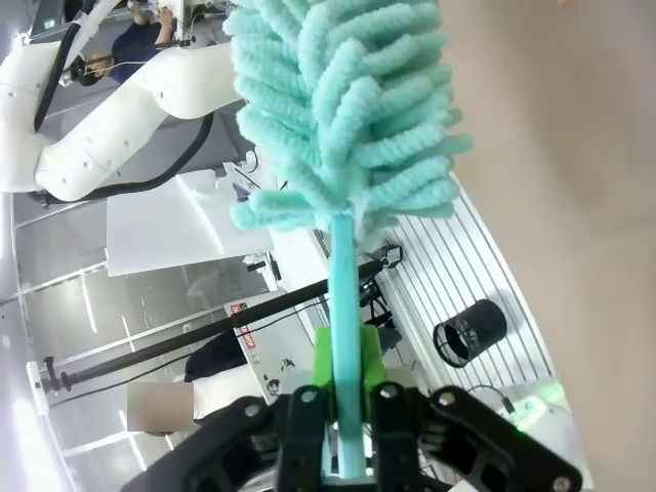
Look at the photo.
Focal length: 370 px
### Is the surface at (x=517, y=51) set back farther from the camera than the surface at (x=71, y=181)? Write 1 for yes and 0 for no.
0

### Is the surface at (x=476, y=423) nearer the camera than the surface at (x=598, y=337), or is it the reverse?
The surface at (x=476, y=423).

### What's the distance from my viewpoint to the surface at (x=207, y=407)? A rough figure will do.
1494mm.

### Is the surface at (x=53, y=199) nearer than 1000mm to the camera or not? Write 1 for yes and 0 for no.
1

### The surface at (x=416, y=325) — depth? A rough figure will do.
763mm.

